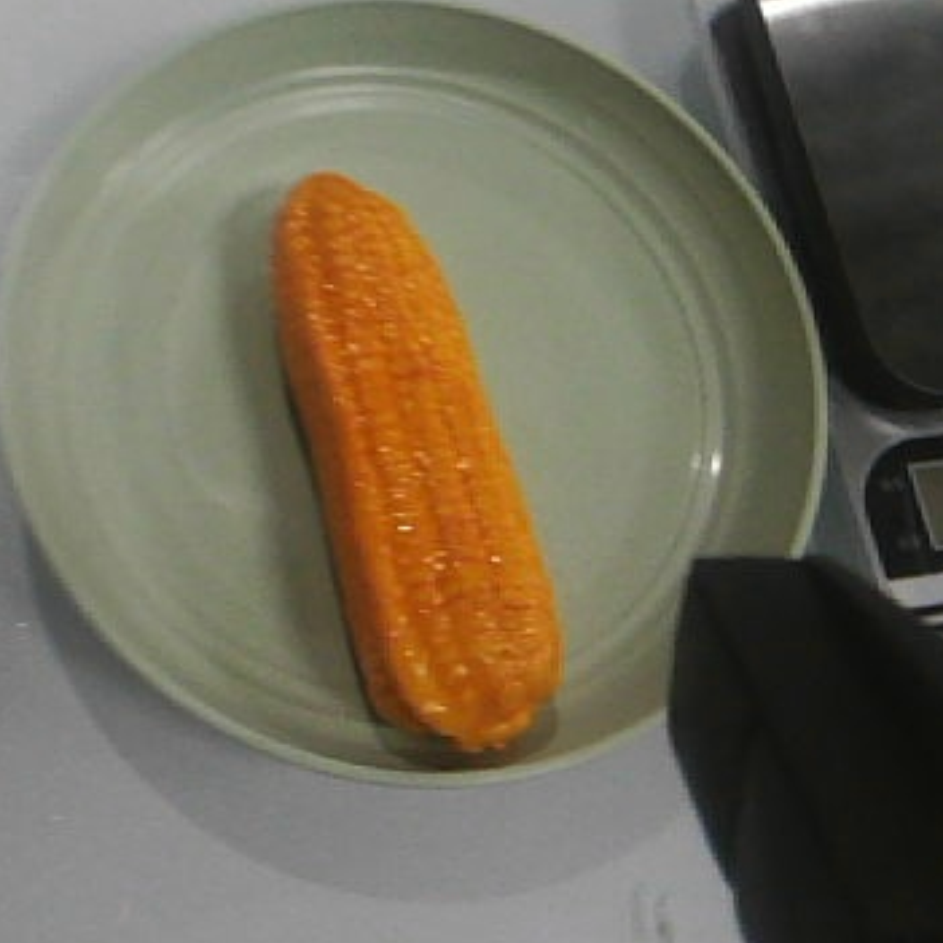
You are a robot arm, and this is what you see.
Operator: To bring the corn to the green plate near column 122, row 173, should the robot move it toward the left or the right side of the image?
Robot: left
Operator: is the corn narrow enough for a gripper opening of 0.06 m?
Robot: yep
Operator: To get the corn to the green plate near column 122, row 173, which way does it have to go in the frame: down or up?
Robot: up
